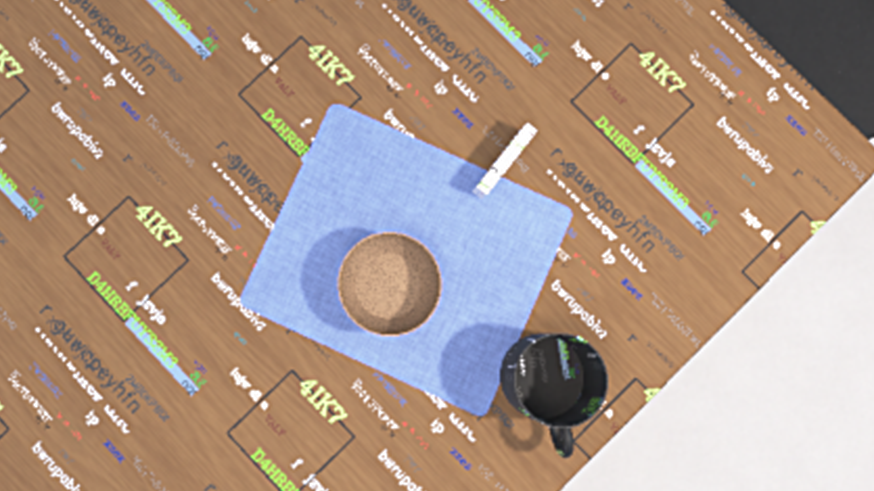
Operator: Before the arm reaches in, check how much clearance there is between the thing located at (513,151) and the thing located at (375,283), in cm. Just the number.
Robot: 7.4
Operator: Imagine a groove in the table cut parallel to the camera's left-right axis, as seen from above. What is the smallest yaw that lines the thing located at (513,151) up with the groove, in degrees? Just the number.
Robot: 52
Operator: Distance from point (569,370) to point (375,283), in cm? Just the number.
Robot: 19.7
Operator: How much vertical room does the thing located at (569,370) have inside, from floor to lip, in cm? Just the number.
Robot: 8.7
